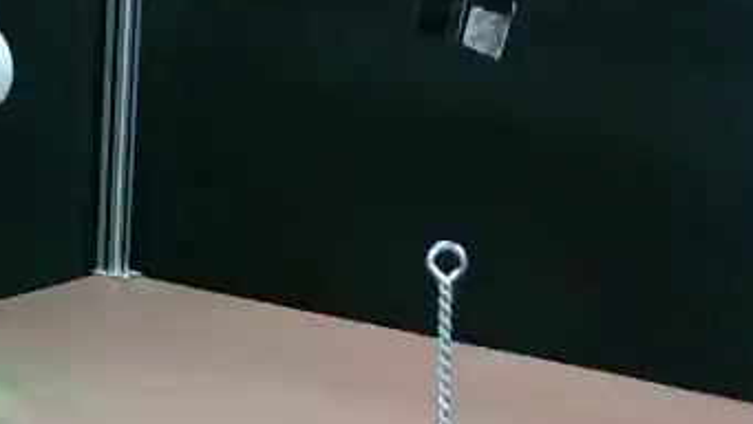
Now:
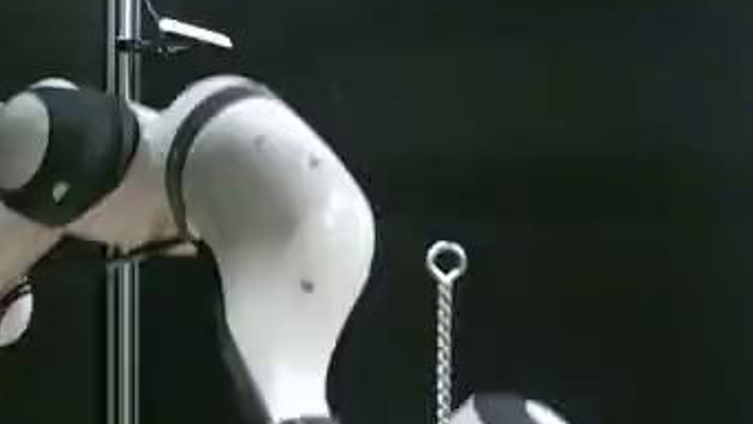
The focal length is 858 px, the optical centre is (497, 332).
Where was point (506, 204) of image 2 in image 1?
[537, 29]
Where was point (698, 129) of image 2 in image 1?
out of view
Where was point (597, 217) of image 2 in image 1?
[631, 57]
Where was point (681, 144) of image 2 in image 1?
out of view
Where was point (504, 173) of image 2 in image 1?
out of view
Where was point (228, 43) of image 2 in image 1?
out of view
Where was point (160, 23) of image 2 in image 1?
out of view
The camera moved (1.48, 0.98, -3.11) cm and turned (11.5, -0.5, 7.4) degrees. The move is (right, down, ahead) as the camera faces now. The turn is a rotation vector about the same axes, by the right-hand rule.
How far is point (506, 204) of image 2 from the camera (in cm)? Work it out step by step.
Match in image 1: (537, 29)
Lens distortion: small
With the camera's turn undone = (537, 29) rotated by (-11.5, 0.5, -7.4) degrees = (516, 209)
Disparity in x = 516 - 506 = 10 px
Pixels from centre = 516 - 497 = 19 px
Depth = (focal length · move right - pixels from centre · move ahead) / disparity = (858 · 1.48 - 19 · (-3.11)) / 10 = (1269.84 - (-59.09)) / 10 = 1328.93 / 10 = 132.9 cm
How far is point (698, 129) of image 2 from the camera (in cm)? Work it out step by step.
Match in image 1: out of view, so can't triangulate
Depth ≈ 129.5 cm
